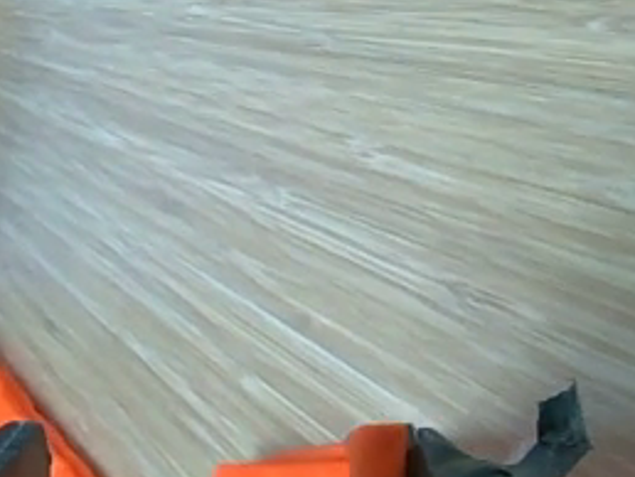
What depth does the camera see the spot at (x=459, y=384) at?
19.4 centimeters
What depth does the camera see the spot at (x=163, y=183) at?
32.3 centimeters
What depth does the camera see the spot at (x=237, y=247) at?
27.7 centimeters
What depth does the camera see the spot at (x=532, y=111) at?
18.8 centimeters
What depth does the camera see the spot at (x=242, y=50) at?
28.9 centimeters
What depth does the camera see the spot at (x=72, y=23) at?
42.5 centimeters
